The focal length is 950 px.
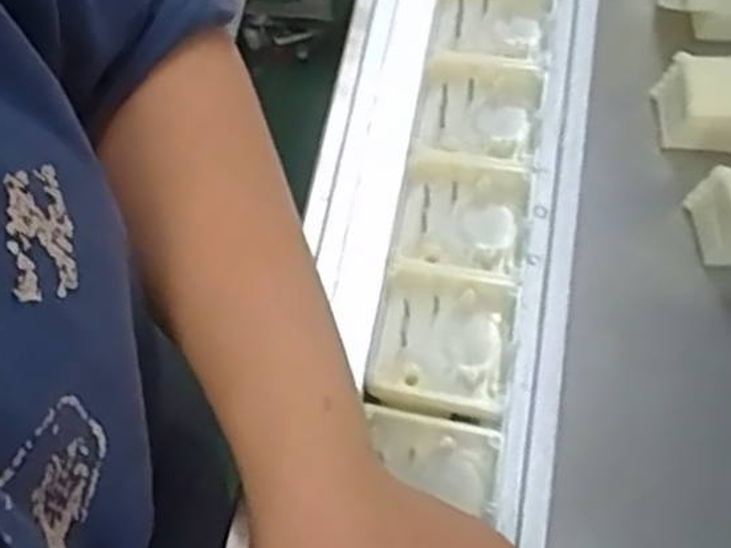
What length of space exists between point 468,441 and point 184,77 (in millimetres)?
168

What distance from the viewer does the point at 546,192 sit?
1.401ft

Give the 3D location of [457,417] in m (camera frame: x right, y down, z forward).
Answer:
(0.032, 0.051, 0.363)

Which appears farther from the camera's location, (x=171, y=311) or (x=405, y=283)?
(x=405, y=283)

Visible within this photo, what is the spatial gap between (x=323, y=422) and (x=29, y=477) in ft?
0.330

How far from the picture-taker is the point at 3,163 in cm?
22.0

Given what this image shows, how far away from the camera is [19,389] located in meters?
0.229

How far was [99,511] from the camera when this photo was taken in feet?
0.927

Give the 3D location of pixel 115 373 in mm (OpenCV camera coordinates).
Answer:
(-72, 29, 272)

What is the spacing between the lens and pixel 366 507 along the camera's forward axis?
30.7 cm

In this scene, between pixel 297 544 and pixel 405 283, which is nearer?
pixel 297 544

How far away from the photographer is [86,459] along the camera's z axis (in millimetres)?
270

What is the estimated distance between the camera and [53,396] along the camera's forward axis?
24.1cm

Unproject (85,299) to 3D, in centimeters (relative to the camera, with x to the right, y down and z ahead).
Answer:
(-7.5, 0.7, 24.9)

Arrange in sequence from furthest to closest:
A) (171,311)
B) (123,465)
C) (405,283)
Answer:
(405,283) > (171,311) > (123,465)

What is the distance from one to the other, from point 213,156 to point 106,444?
4.23 inches

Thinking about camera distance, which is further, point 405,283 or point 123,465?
point 405,283

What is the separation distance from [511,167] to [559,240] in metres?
0.044

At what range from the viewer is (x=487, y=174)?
1.293ft

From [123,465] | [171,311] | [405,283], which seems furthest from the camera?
[405,283]

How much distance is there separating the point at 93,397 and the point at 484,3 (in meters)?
0.274

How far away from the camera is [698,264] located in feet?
1.897

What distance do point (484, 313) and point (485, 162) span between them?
0.061 m
